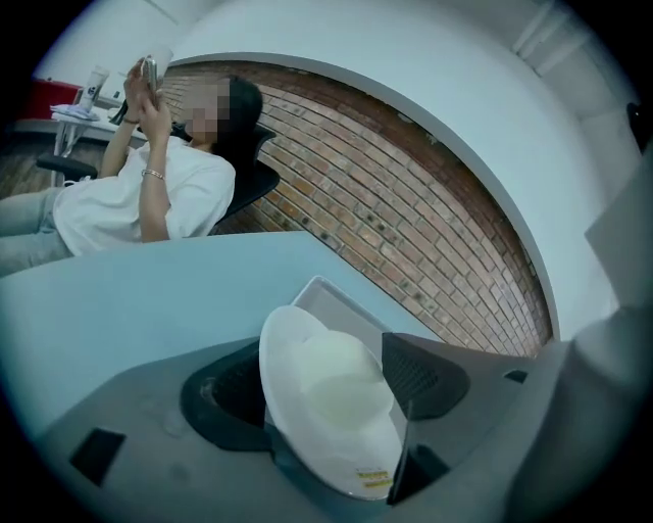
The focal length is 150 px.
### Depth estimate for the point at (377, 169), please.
The camera is separated from the point at (377, 169) by 0.581 metres.

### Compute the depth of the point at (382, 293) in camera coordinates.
Seen from the camera, the point at (382, 293) lies at a depth of 0.612 metres.

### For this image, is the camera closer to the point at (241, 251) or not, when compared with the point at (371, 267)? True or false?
True.

